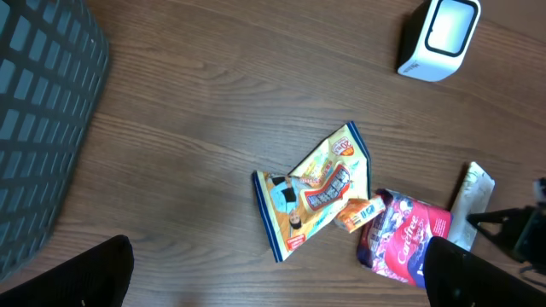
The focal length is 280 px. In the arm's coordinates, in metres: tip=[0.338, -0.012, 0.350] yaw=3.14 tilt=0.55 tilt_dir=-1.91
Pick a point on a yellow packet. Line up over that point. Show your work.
Yellow packet: pixel (302, 197)
Where the gripper would land: (229, 187)
Offset right in the image ≈ 0.107 m
Offset up in the image ≈ -0.013 m
Image right, in the arm's axes = (cos(yaw), sin(yaw)) = (cos(3.14), sin(3.14)) = (-1.000, 0.002)
Image up, in the arm's axes = (-sin(yaw), cos(yaw)) = (-0.002, -1.000)
Move = offset right × image right + offset up × image up = 0.107 × (-1.000, 0.002) + (-0.013) × (-0.002, -1.000) = (-0.107, 0.013) m
Goal = tip + move = (0.338, -0.012) + (-0.107, 0.013) = (0.231, 0.001) m
Distance to move = √((-0.107)² + 0.013²) = 0.108 m
Lined up before the move (within 0.02 m)? 0.108 ≥ 0.02, so no
